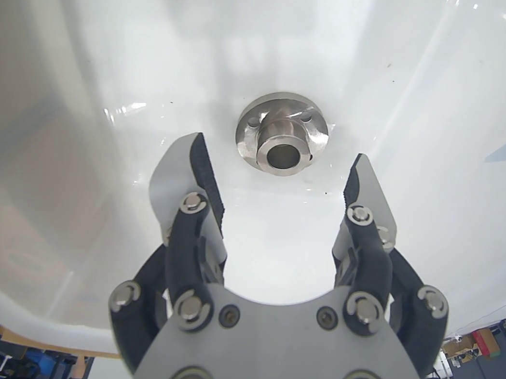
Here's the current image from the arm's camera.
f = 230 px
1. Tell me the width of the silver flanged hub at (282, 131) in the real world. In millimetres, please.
54
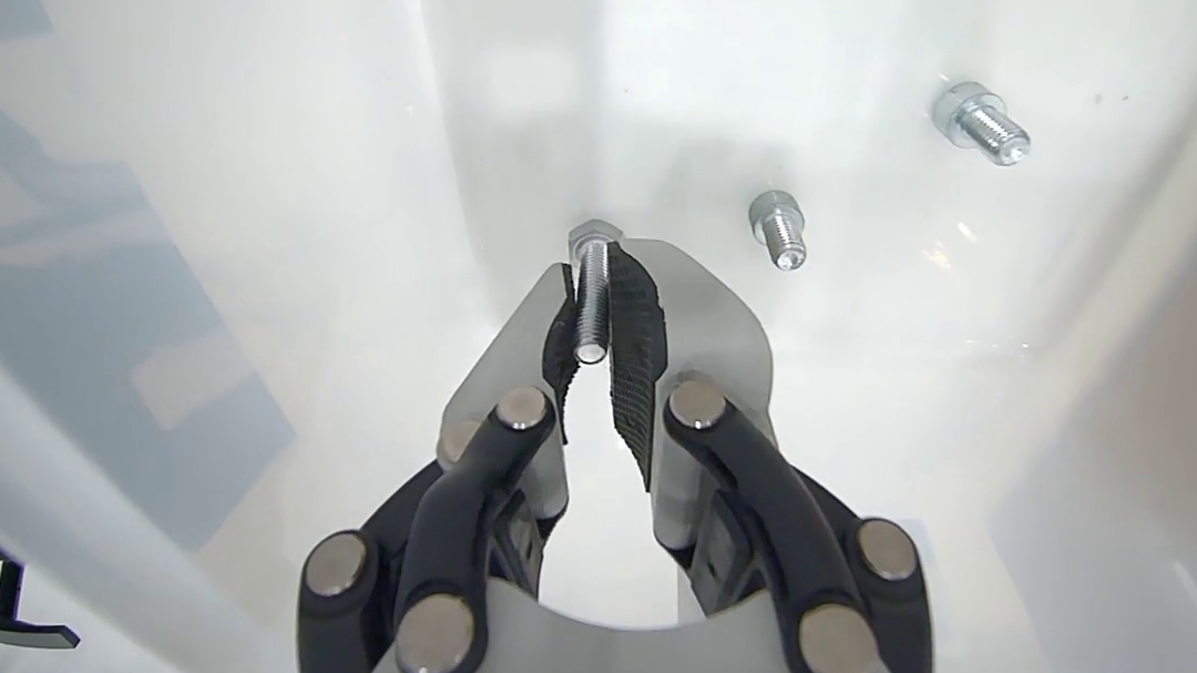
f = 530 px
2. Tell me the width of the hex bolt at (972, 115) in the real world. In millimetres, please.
12
